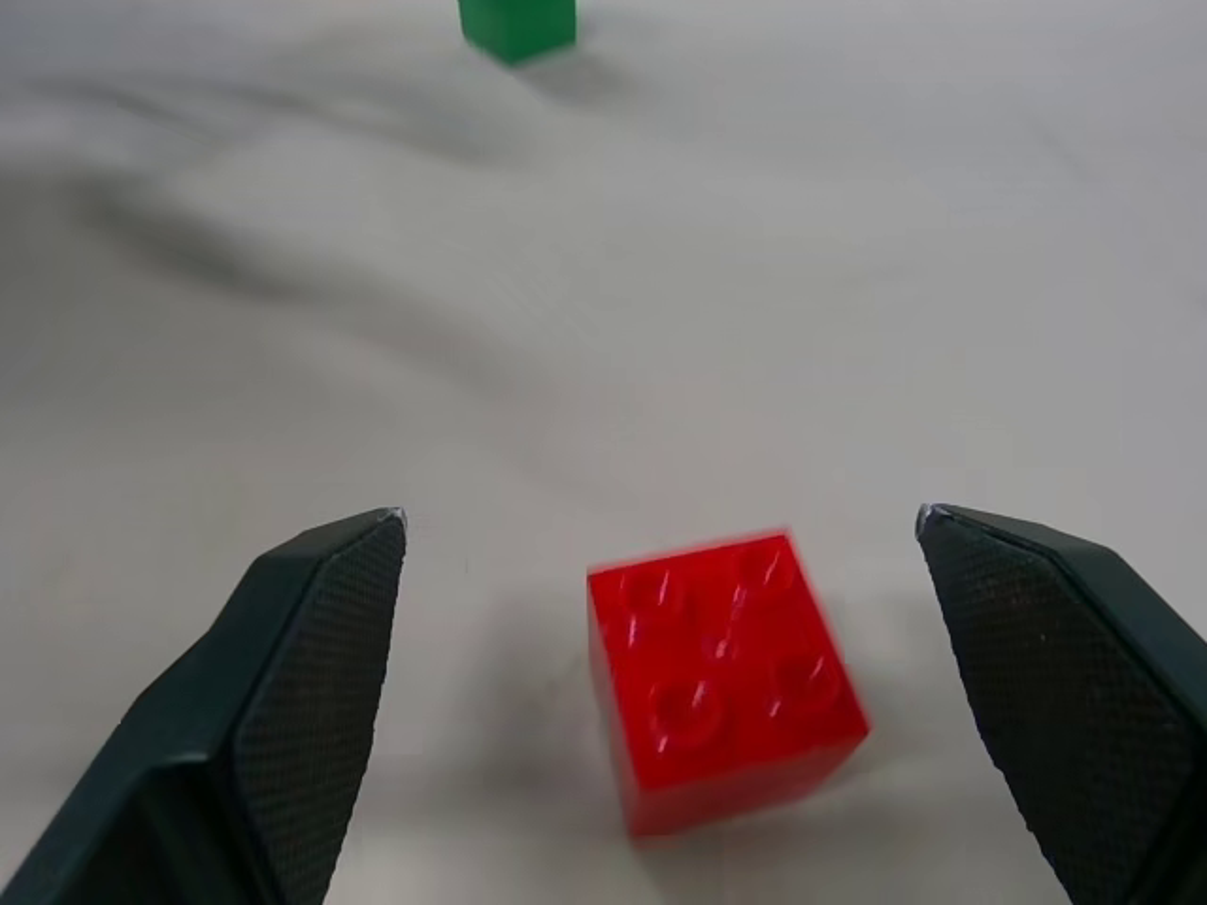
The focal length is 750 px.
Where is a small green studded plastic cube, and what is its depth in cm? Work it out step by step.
Position in the image: (547, 32)
Opposite edges: (462, 32), (576, 32)
Apparent size = 576 - 462 = 114 px
Actual size ~ 4.0 cm
Distance from the camera = focal length * actual size / apparent size = 750 * 4.0 / 114 = 26.3 cm
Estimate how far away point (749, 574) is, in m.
0.106
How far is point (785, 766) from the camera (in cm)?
9.6
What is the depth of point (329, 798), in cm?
7.2
